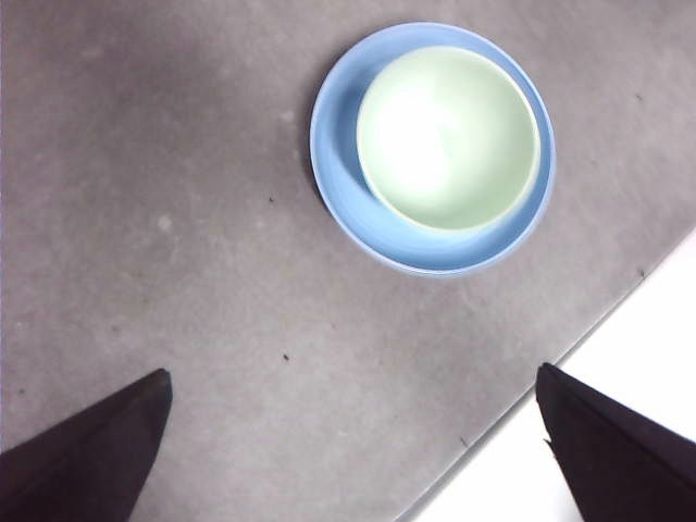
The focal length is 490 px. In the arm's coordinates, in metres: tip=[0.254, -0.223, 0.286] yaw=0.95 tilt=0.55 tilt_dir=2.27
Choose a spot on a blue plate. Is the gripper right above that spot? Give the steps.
Blue plate: pixel (409, 247)
Going straight down, the gripper lands at: (308, 357)
Offset right in the image ~ 0.080 m
Offset up in the image ~ 0.086 m
Image right, in the arm's axes = (cos(yaw), sin(yaw)) = (cos(0.95), sin(0.95)) = (0.582, 0.813)
Image up, in the arm's axes = (-sin(yaw), cos(yaw)) = (-0.813, 0.582)
Move = offset right * image right + offset up * image up = 0.080 * (0.582, 0.813) + 0.086 * (-0.813, 0.582) = (-0.023, 0.115) m
New position = tip + move = (0.254, -0.223) + (-0.023, 0.115) = (0.231, -0.108) m
Length of the move = sqrt((-0.023)**2 + 0.115**2) = 0.117 m
Lined up (within 0.02 m)? 0.117 >= 0.02, so no
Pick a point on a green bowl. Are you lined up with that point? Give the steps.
Green bowl: pixel (448, 136)
Going straight down, the gripper lands at: (308, 357)
Offset right in the image ~ 0.112 m
Offset up in the image ~ 0.179 m
Image right, in the arm's axes = (cos(yaw), sin(yaw)) = (cos(0.95), sin(0.95)) = (0.582, 0.813)
Image up, in the arm's axes = (-sin(yaw), cos(yaw)) = (-0.813, 0.582)
Move = offset right * image right + offset up * image up = 0.112 * (0.582, 0.813) + 0.179 * (-0.813, 0.582) = (-0.080, 0.195) m
New position = tip + move = (0.254, -0.223) + (-0.080, 0.195) = (0.174, -0.028) m
Length of the move = sqrt((-0.080)**2 + 0.195**2) = 0.211 m
Lined up (within 0.02 m)? 0.211 >= 0.02, so no
